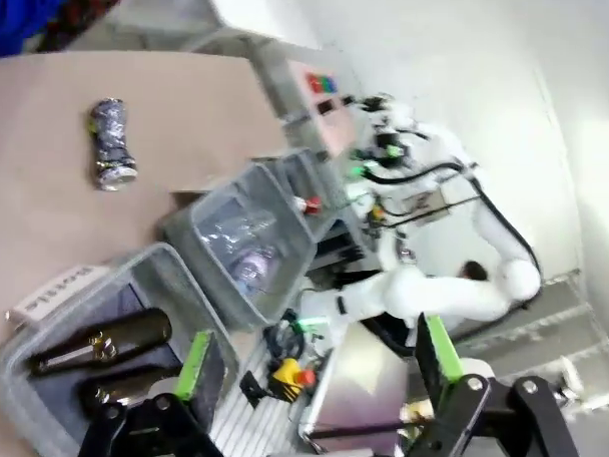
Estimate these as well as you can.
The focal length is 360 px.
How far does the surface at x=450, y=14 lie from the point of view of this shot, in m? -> 2.856m
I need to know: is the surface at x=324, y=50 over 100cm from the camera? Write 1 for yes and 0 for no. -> 1
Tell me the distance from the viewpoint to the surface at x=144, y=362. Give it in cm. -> 42.9cm
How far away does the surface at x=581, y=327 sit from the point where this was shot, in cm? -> 283.0cm
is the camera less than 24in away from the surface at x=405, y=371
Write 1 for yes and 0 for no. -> 0
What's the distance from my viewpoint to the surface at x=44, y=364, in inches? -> 11.5in
